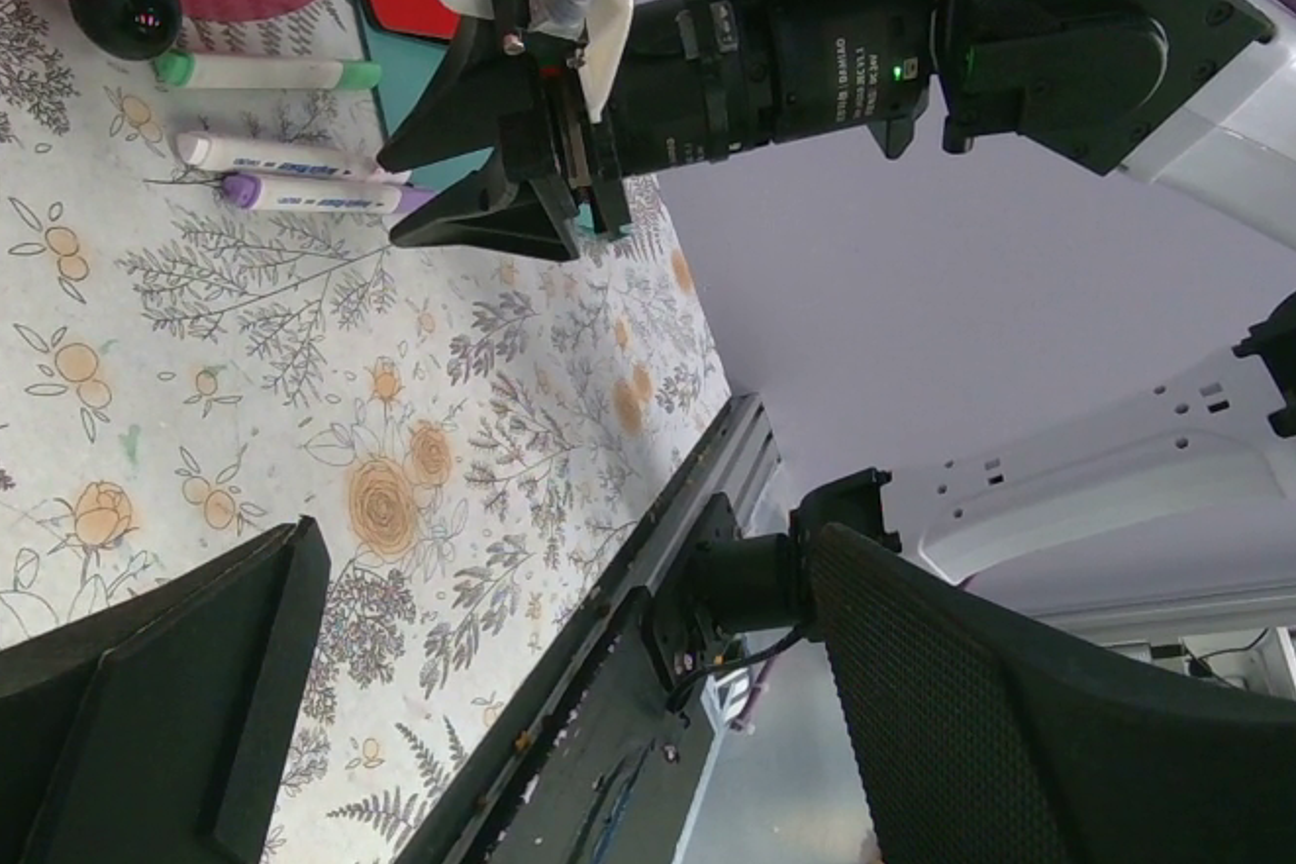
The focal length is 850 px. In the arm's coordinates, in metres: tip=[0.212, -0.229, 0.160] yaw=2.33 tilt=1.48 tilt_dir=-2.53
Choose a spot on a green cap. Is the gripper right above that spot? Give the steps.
Green cap: pixel (175, 65)
Where the gripper would land: (70, 647)
Offset right in the image ~ -0.030 m, after correcting for the viewing angle (in raw pixels, the point is right of the landing spot)
Offset up in the image ~ 0.189 m
Image right, in the arm's axes = (cos(yaw), sin(yaw)) = (cos(2.33), sin(2.33)) = (-0.688, 0.725)
Image up, in the arm's axes = (-sin(yaw), cos(yaw)) = (-0.725, -0.688)
Move = offset right * image right + offset up * image up = -0.030 * (-0.688, 0.725) + 0.189 * (-0.725, -0.688) = (-0.116, -0.152) m
Target = tip + move = (0.212, -0.229) + (-0.116, -0.152) = (0.096, -0.381) m
Distance to move = sqrt((-0.116)**2 + (-0.152)**2) = 0.191 m
Lined up (within 0.02 m)? 0.191 >= 0.02, so no
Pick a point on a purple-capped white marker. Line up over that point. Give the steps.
Purple-capped white marker: pixel (261, 192)
Where the gripper would land: (70, 647)
Offset right in the image ~ 0.013 m
Offset up in the image ~ 0.166 m
Image right, in the arm's axes = (cos(yaw), sin(yaw)) = (cos(2.33), sin(2.33)) = (-0.688, 0.725)
Image up, in the arm's axes = (-sin(yaw), cos(yaw)) = (-0.725, -0.688)
Move = offset right * image right + offset up * image up = 0.013 * (-0.688, 0.725) + 0.166 * (-0.725, -0.688) = (-0.129, -0.105) m
Target = tip + move = (0.212, -0.229) + (-0.129, -0.105) = (0.083, -0.334) m
Distance to move = sqrt((-0.129)**2 + (-0.105)**2) = 0.166 m
Already lined up (within 0.02 m)? 0.166 >= 0.02, so no
